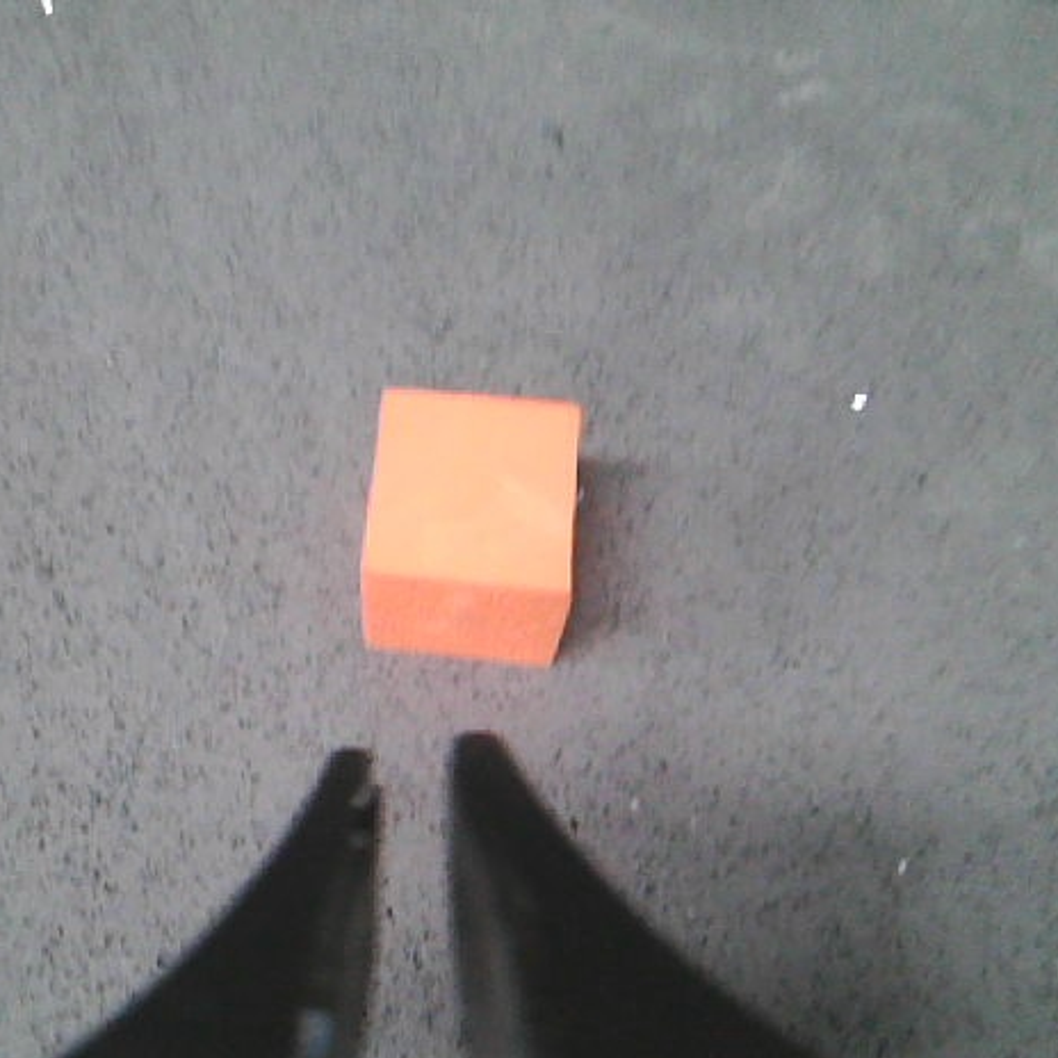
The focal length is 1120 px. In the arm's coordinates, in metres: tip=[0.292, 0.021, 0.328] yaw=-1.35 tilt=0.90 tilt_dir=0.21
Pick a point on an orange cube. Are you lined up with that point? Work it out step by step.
Orange cube: pixel (475, 473)
Spot straight below the gripper: (438, 833)
Error right in the image: about 0.016 m
Error up in the image: about 0.144 m
Image right, in the arm's axes = (cos(yaw), sin(yaw)) = (cos(-1.35), sin(-1.35)) = (0.219, -0.976)
Image up, in the arm's axes = (-sin(yaw), cos(yaw)) = (0.976, 0.219)
Move = error right * image right + error up * image up = 0.016 * (0.219, -0.976) + 0.144 * (0.976, 0.219) = (0.144, 0.016) m
New position = tip + move = (0.292, 0.021) + (0.144, 0.016) = (0.436, 0.037) m
Length of the move = sqrt(0.144^2 + 0.016^2) = 0.145 m
Lined up (within 0.02 m)? 0.145 >= 0.02, so no
